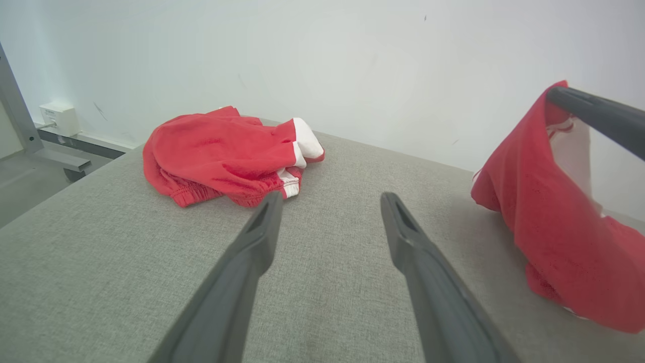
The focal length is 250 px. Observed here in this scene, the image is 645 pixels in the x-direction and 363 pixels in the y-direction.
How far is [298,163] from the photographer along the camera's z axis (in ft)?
0.898

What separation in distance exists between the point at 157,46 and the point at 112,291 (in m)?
0.671

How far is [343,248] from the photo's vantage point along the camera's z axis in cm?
23.9

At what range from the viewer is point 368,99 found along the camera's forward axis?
60.7 cm

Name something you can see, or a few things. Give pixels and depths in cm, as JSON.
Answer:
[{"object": "hanging garment", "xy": [543, 212], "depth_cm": 19.0}]

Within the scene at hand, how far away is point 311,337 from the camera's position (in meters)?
0.176

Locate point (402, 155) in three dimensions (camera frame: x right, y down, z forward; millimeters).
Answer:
(148, -67, 457)

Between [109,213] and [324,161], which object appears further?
[324,161]

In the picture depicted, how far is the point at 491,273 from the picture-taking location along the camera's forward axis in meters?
0.246

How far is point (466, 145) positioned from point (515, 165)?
476mm

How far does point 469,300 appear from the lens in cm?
6.2

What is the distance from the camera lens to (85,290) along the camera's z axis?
0.171 metres

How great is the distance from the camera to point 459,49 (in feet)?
1.739

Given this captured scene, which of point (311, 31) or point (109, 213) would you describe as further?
point (311, 31)

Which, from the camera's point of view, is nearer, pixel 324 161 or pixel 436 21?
pixel 324 161

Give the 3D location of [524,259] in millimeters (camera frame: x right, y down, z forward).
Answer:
(230, 79, 271)

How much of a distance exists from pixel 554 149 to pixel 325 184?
222 millimetres

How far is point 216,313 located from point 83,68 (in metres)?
0.956
